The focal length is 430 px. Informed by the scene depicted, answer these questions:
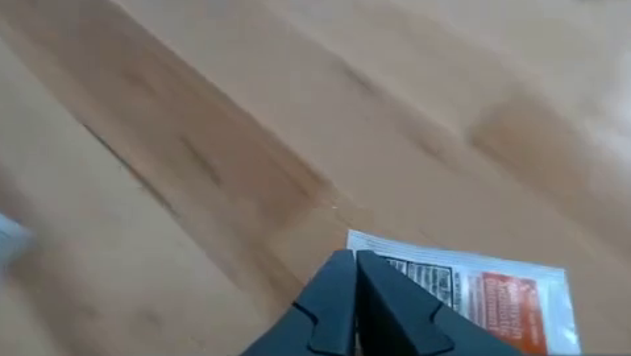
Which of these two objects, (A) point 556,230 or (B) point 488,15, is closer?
(A) point 556,230

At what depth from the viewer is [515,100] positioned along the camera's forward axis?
0.170 meters

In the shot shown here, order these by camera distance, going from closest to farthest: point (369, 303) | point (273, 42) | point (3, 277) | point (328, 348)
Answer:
point (328, 348), point (369, 303), point (3, 277), point (273, 42)

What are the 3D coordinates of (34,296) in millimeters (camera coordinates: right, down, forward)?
(-82, 35, 123)

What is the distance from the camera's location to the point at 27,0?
0.195 m

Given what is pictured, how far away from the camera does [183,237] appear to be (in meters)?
0.134

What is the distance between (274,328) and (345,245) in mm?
70

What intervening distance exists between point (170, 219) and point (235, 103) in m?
0.052

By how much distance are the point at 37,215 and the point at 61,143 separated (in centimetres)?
2.9

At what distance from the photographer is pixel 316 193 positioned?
14.4 cm

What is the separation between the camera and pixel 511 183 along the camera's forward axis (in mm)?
149

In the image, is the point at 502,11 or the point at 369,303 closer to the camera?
the point at 369,303

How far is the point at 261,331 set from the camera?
0.119 meters

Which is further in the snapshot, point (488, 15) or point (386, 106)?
point (488, 15)

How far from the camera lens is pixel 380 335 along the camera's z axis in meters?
0.077

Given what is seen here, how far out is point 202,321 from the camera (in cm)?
12.0

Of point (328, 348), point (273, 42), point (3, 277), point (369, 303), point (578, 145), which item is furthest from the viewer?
point (273, 42)

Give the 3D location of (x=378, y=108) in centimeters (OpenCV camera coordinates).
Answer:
(2.4, -2.6, 16.5)

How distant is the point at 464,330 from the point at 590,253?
9.6cm

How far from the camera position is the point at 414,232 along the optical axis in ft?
0.450

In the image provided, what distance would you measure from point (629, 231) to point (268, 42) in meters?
0.151

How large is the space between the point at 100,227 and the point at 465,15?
0.176 metres

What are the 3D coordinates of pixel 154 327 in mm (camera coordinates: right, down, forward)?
(-46, 42, 119)
